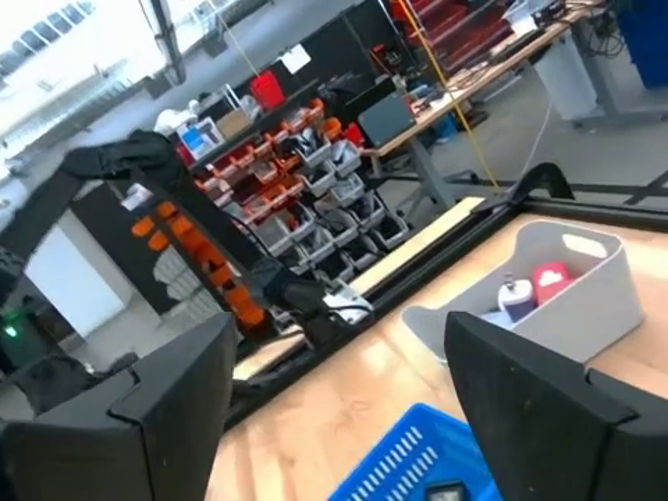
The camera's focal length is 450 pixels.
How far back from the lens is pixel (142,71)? It's roughly 418.3 centimeters from the lens.
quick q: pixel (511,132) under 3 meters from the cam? No
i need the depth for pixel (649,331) Roughly 41.9 centimeters from the viewpoint.
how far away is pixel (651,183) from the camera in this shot Close to 217.0 centimeters.
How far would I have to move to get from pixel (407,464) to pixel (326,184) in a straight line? Straight line: 194.1 centimeters.
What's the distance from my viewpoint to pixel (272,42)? Estimated at 457.9 centimeters.
